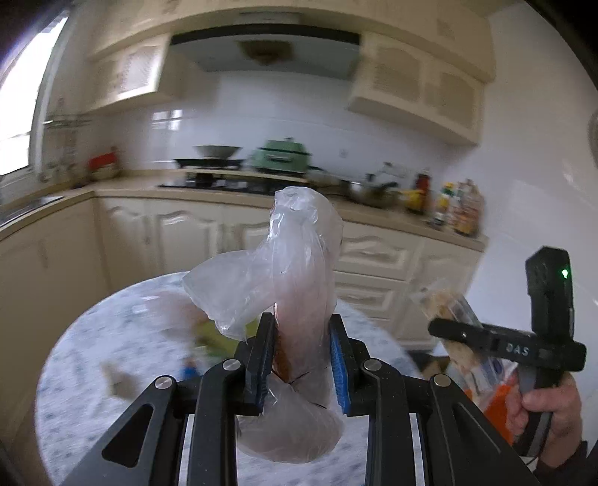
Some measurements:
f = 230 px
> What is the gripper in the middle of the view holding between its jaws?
A translucent plastic bag is held between the gripper's jaws.
> Is the green pot at (283, 153) nearer the camera than the surface at (197, 76) is? Reply YES or NO.
YES
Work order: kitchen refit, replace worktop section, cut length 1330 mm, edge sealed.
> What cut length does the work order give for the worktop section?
The work order gives a cut length of 1330 mm.
> Between the surface at (440, 380) and the round marble table at (111, 336), which is at greater depth?
round marble table at (111, 336)
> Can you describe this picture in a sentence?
A black gripper holds up a plastic bag over a round table in a kitchen with cream cabinets, while a hand at the right holds another black device marked DAS.
